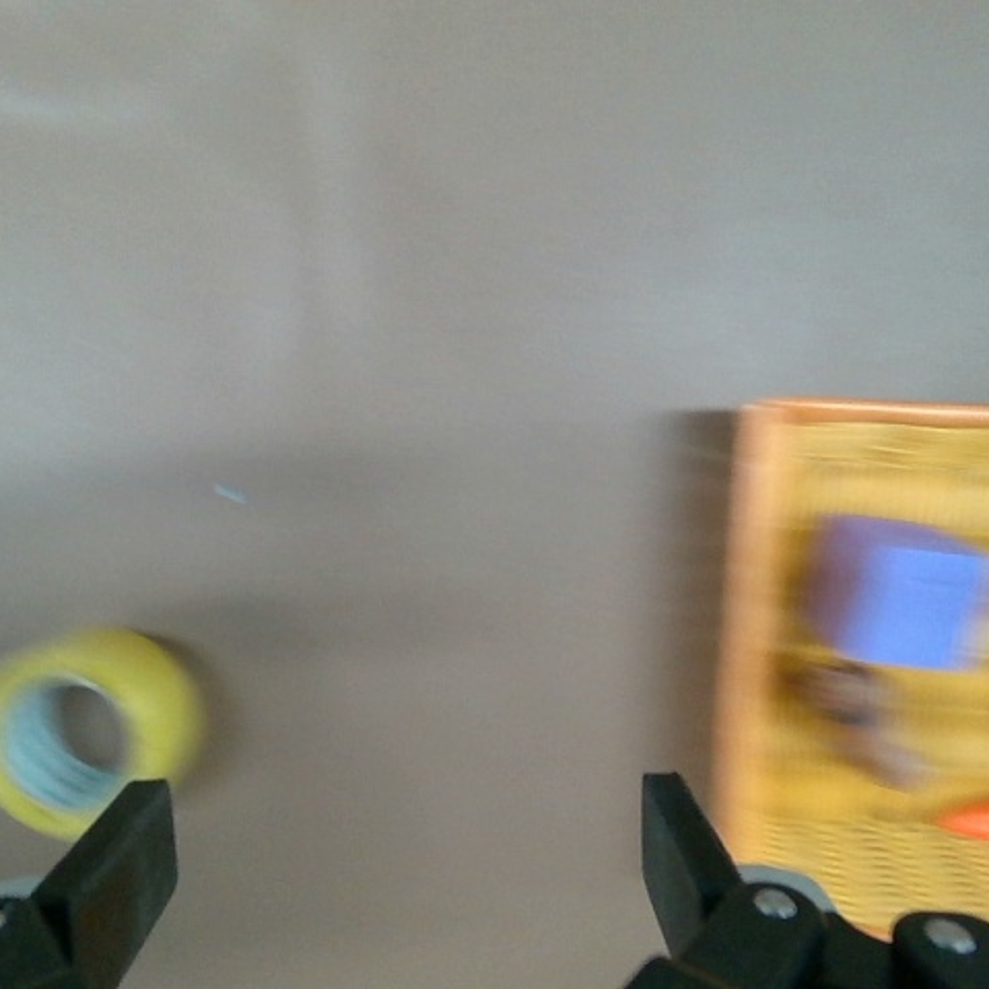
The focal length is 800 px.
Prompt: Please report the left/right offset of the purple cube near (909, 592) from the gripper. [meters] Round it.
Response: Looks like 0.23 m right.

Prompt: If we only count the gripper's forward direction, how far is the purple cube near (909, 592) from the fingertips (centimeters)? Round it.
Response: Something like 23 cm.

